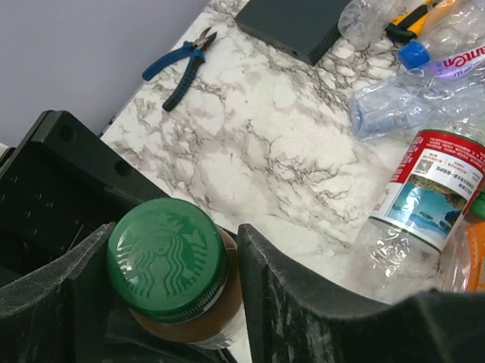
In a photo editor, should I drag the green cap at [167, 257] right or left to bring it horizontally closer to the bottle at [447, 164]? right
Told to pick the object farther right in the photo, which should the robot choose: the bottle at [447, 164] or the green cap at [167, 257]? the bottle
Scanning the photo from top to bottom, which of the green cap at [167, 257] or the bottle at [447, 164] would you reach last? the green cap
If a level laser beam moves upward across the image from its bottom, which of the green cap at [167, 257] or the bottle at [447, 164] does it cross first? the green cap
